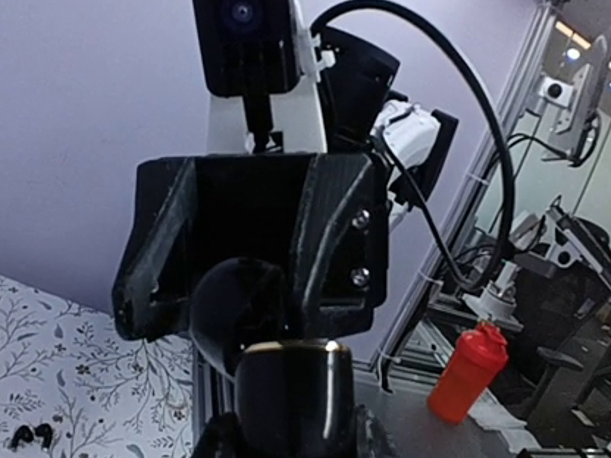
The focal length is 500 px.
(1) I'd like to know the distance between point [21, 380] and point [608, 414]. Report lengths in centimetres. Tell me briefly.
Solution: Roughly 360.5 centimeters in a straight line.
(2) distance from camera to point [595, 50], in centimetres? Answer in a sentence.
Solution: The camera is 62.6 centimeters from point [595, 50].
(3) Checking: how far is point [608, 414] from my camera right now, in centimetres? Answer in a sentence.
Solution: I'd say 290.2 centimeters.
(4) Let me know the depth of point [16, 143]. Report lengths in centimetres. Answer in a sentence.
Solution: Point [16, 143] sits about 62.7 centimeters away.
(5) Who is nearer to the camera, point [237, 206] or point [153, 298]? Answer in a sentence.
Solution: Point [153, 298] is nearer the lens.
(6) Which is closer: point [472, 385], point [21, 380]? Answer in a sentence.
Solution: That's point [21, 380].
(7) Measure the straight-line distance from point [237, 206] to point [595, 50]. Report lengths in centimetres. Tell me briefly.
Solution: Somewhere around 68.0 centimeters.
